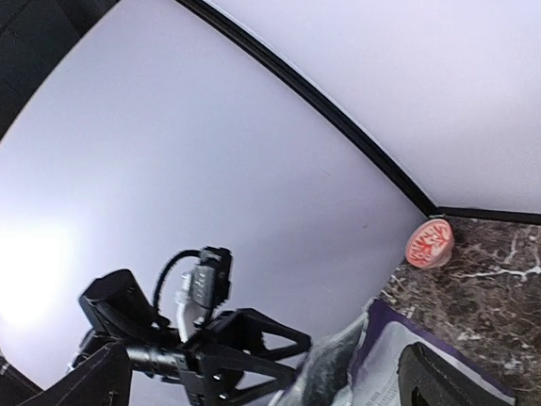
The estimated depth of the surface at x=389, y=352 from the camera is 9.9 inches.
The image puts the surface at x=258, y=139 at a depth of 27.6 inches.
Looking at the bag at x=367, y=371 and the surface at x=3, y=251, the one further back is the surface at x=3, y=251.
